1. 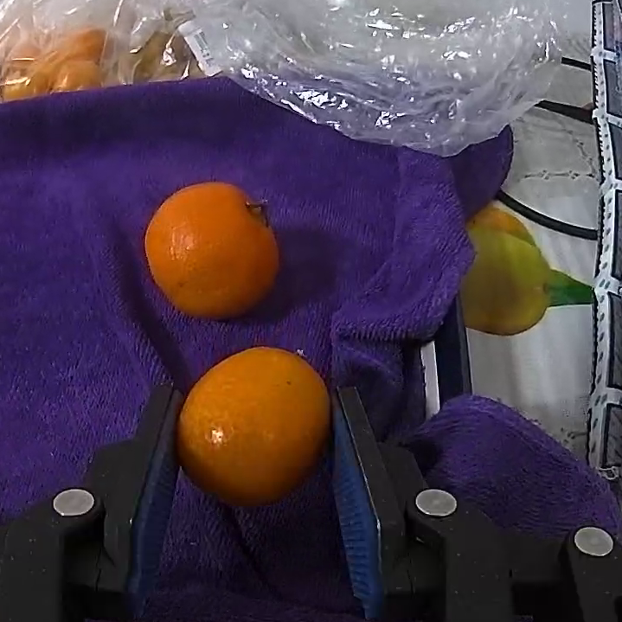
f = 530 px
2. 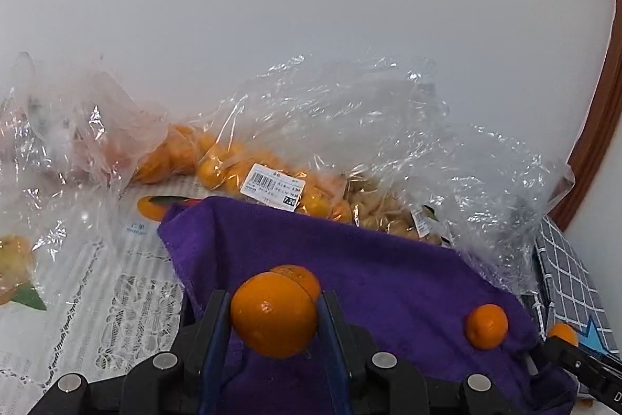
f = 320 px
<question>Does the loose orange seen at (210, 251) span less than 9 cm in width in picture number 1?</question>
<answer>yes</answer>
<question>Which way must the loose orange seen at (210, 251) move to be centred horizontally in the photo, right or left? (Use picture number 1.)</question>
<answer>right</answer>
